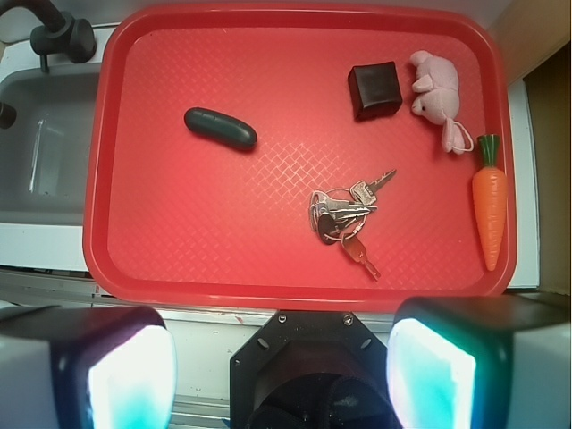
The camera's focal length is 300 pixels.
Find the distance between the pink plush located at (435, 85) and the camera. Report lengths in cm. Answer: 26.6 cm
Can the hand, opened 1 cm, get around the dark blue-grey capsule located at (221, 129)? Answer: no
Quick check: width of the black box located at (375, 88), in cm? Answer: 4.6 cm
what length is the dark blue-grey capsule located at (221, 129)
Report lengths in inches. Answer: 3.0 in
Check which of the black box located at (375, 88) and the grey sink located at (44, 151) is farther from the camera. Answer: the grey sink
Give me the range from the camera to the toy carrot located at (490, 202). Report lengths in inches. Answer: 10.3 in
